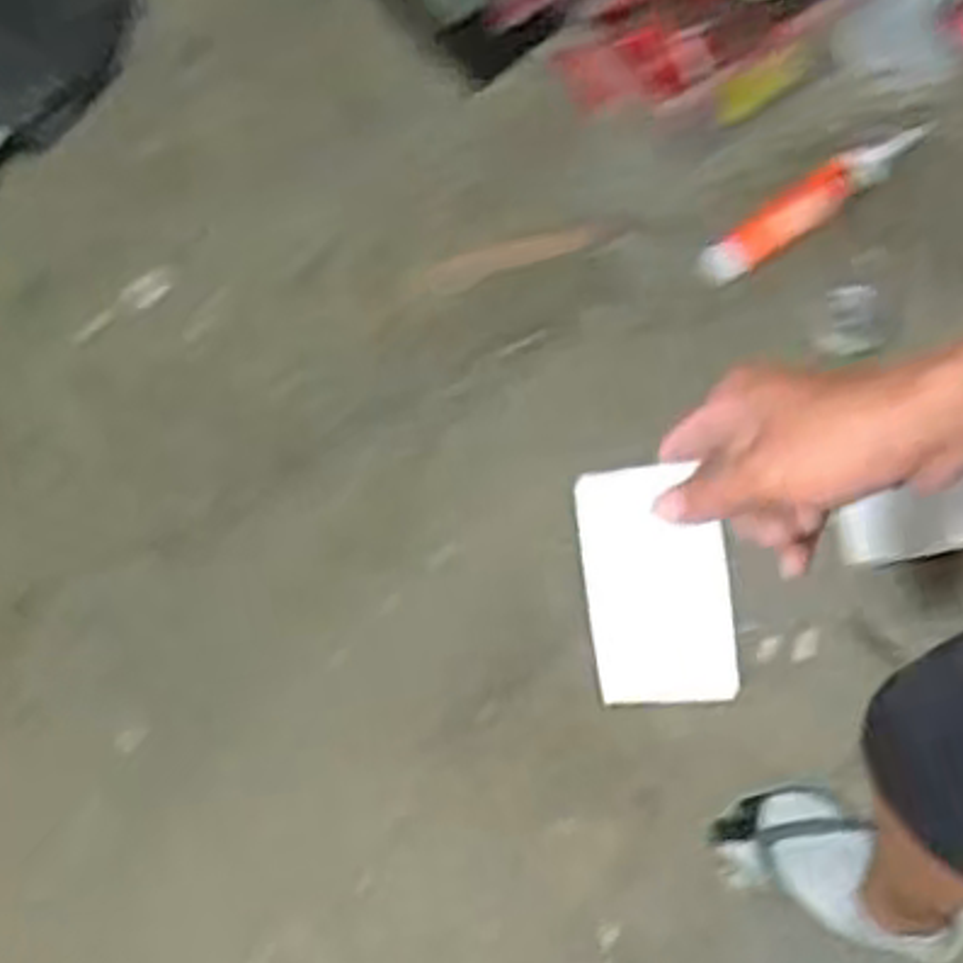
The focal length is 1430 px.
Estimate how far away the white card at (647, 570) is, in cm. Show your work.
Endpoints: (639, 465), (669, 705)
Real span ≈ 10.7 cm
Span in pixels = √((669 − 639)² + (705 − 465)²) = 242 px
Distance = focal length × real span ÷ span in pixels = 1430 × 10.7 ÷ 242 = 63.2 cm
